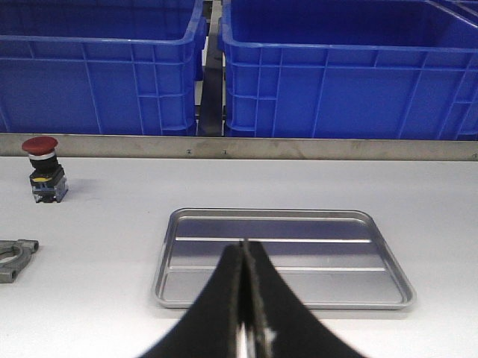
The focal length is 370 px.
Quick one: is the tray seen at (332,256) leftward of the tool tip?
no
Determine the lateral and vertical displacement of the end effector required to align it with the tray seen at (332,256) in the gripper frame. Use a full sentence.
It's 4in to the right and 6in down in the gripper's frame.
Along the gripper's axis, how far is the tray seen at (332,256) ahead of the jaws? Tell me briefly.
Looks like 9in.
